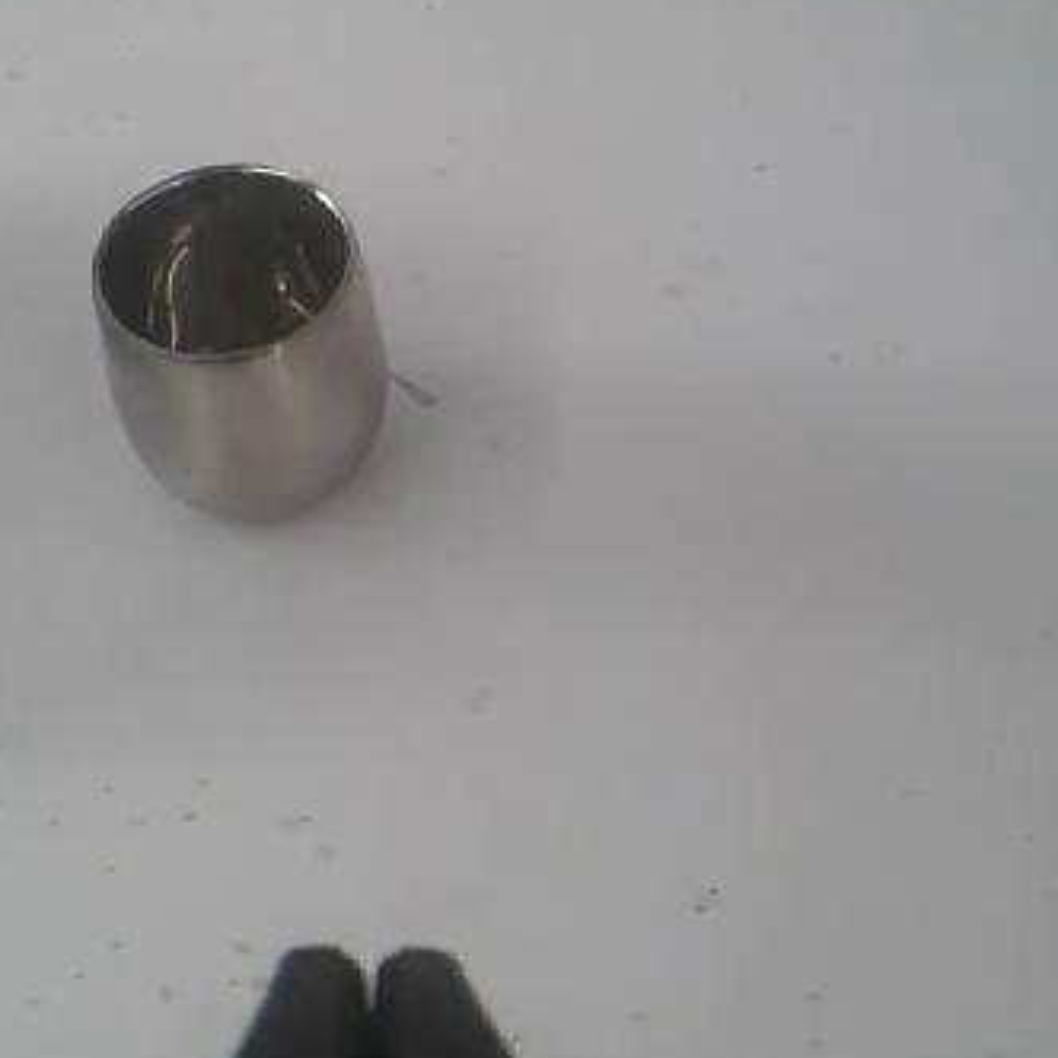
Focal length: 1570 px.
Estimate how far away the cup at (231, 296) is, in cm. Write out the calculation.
True size ≈ 9.3 cm
Endpoints: (205, 171), (279, 517)
Apparent size = √((279 - 205)² + (517 - 171)²) = 354 px
Distance from the camera = focal length × true size / apparent size = 1570 × 9.3 / 354 = 41.2 cm
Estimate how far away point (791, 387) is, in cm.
46.1
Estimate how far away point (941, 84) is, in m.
0.527
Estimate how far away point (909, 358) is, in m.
0.464
